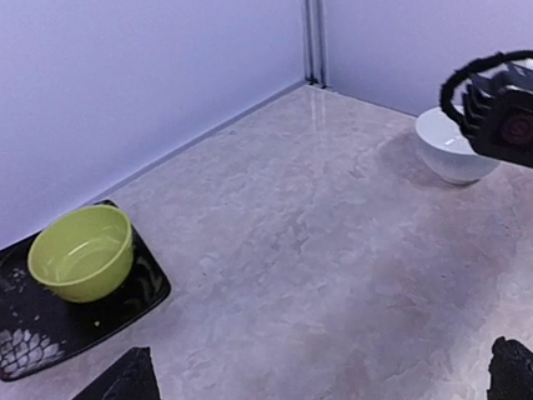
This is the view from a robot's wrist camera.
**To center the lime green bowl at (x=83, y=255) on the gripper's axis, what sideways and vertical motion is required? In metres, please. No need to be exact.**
left by 0.25 m and down by 0.19 m

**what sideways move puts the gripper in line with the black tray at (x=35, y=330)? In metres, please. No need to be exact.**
left by 0.27 m

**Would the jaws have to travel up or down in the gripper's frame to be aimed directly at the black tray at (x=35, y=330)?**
down

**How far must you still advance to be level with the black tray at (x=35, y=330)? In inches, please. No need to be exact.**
roughly 7 in

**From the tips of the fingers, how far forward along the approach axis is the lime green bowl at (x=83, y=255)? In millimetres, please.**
roughly 261 mm

